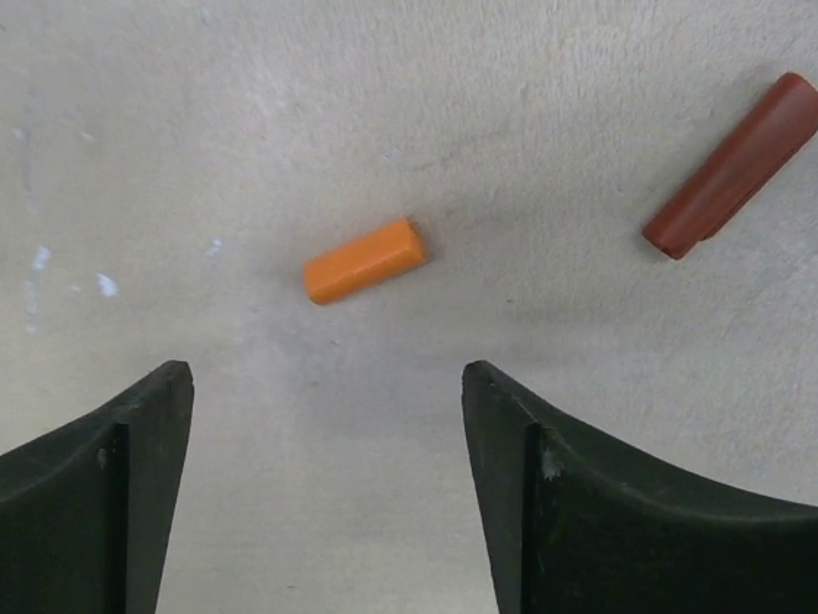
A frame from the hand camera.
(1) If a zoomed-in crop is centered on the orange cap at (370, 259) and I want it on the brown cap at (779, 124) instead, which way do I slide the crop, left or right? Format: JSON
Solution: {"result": "right"}
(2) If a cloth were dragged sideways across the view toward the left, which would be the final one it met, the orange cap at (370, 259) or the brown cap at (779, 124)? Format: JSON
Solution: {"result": "the orange cap"}
